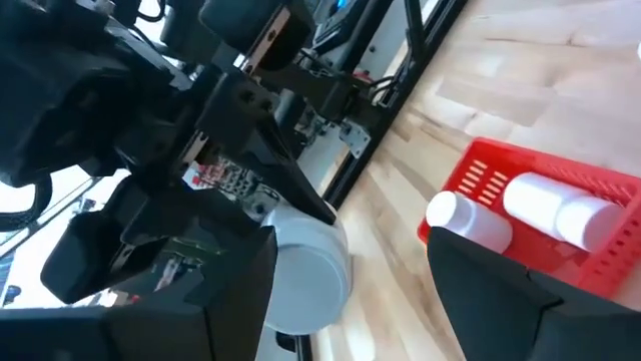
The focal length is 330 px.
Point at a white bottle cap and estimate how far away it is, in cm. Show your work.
Location: (588, 217)
Endpoints: (575, 245), (597, 198)
Size in the image = √((597 - 575)² + (245 - 198)²) = 52 px
Physical size ≈ 3.5 cm
Distance = focal length × physical size / size in the image = 330 × 3.5 / 52 = 22.2 cm
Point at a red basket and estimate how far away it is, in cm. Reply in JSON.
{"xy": [495, 160], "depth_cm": 31.6}
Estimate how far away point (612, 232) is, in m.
0.189
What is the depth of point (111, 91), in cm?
13.8
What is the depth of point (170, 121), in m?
0.153
